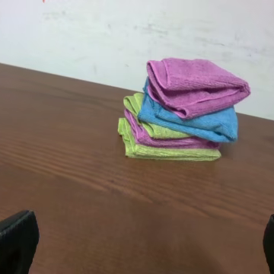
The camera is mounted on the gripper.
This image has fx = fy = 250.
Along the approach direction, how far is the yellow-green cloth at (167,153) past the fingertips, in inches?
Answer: ~10.8 in
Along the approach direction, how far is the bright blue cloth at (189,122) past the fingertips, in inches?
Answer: ~10.6 in
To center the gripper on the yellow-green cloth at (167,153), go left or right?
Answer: Right
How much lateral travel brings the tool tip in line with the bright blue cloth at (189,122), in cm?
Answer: 6.0 cm to the right
